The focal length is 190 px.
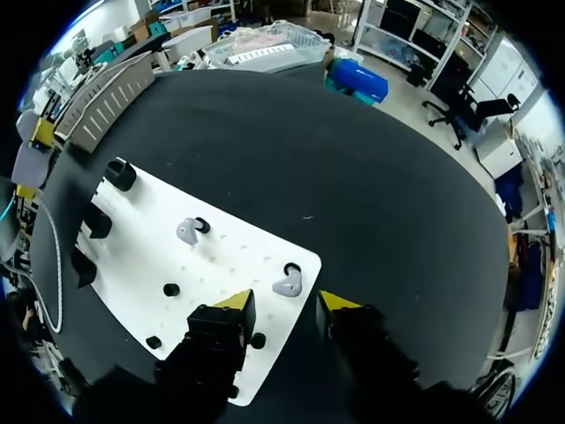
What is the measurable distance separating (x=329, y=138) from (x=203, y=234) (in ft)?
0.53

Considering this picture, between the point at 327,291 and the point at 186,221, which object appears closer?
the point at 186,221

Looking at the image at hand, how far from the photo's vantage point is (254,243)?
0.14 metres

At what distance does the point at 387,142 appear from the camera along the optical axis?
193mm

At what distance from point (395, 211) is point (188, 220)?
18.5cm

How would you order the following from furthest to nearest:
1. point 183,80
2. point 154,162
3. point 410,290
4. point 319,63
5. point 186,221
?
point 319,63, point 183,80, point 154,162, point 410,290, point 186,221

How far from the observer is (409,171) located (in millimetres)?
182

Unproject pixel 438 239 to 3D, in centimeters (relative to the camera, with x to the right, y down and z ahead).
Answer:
(17.2, 2.0, 15.8)

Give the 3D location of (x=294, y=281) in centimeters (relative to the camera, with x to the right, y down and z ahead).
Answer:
(0.5, 3.6, 10.9)

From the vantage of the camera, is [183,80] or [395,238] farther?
[183,80]

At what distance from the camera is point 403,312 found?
13.7cm

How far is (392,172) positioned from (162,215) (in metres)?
0.24

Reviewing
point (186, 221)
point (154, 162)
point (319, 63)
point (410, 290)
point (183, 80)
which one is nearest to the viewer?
point (186, 221)

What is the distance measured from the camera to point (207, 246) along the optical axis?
14.2 cm

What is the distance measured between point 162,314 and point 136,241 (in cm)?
7.5

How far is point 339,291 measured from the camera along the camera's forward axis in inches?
5.64

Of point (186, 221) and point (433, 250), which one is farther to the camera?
point (433, 250)

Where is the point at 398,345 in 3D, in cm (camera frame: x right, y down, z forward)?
(10.9, 12.1, 12.7)

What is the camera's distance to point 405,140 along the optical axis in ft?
0.65

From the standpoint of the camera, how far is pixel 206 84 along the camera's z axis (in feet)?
0.73

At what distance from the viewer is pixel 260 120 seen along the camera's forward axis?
0.636 ft

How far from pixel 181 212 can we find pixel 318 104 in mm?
207

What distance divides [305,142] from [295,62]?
1.515ft
